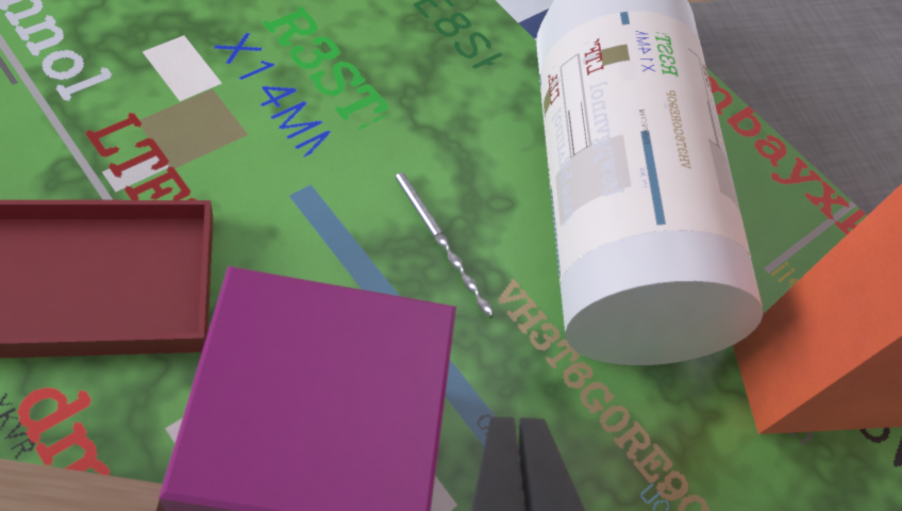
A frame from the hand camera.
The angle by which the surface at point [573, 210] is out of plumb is 20°.
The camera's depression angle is 58°.
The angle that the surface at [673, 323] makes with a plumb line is 0°.
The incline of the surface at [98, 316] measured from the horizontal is 0°.
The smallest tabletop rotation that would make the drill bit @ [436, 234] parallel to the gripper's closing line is 57°.
